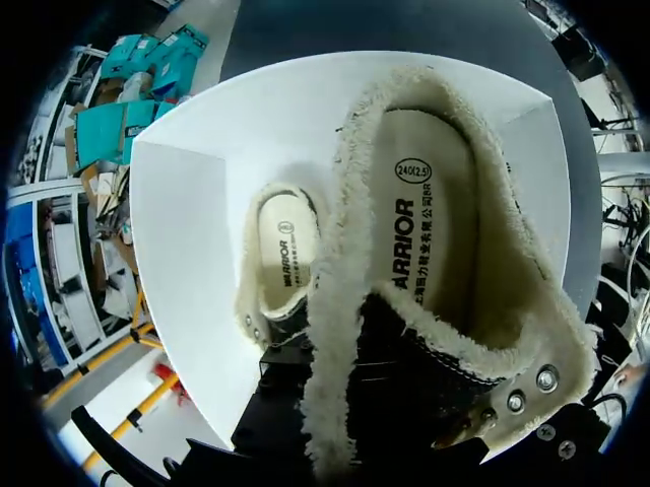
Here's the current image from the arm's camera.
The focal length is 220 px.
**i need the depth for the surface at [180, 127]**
The depth of the surface at [180, 127] is 11.2 cm.

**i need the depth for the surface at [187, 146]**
The depth of the surface at [187, 146] is 15.5 cm.

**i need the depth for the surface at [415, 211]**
The depth of the surface at [415, 211] is 10.3 cm.

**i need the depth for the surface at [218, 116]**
The depth of the surface at [218, 116] is 11.6 cm.

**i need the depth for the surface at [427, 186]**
The depth of the surface at [427, 186] is 10.1 cm.

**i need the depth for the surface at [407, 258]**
The depth of the surface at [407, 258] is 10.5 cm.

